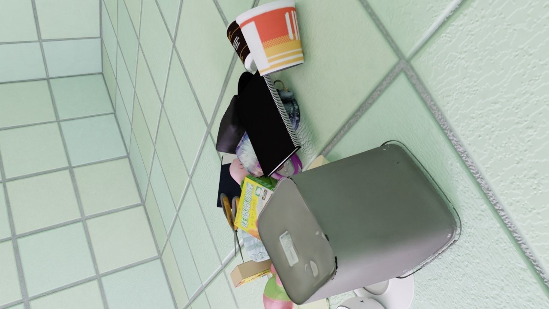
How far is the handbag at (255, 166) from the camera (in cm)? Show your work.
Edge pixels: (237, 145), (301, 171)
True size across the view ≈ 16.4 cm
Size in pixels = √((301 - 237)² + (171 - 145)²) = 69 px
Focal length ≈ 390 px
Depth = focal length · true size / size in pixels = 390 · 16.4 / 69 = 92.7 cm
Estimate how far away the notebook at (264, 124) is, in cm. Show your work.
Edge pixels: (243, 73), (281, 167)
True size across the view ≈ 22.7 cm
Size in pixels = √((281 - 243)² + (167 - 73)²) = 101 px
Depth = focal length · true size / size in pixels = 390 · 22.7 / 101 = 87.7 cm
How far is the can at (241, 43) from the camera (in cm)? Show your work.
Edge pixels: (231, 22), (252, 72)
True size across the view ≈ 12.7 cm
Size in pixels = √((252 - 231)² + (72 - 22)²) = 54 px
Depth = focal length · true size / size in pixels = 390 · 12.7 / 54 = 91.7 cm
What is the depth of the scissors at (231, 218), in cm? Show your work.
Edge pixels: (238, 196), (243, 262)
True size across the view ≈ 18.6 cm
Size in pixels = √((243 - 238)² + (262 - 196)²) = 66 px
Depth = focal length · true size / size in pixels = 390 · 18.6 / 66 = 109.9 cm
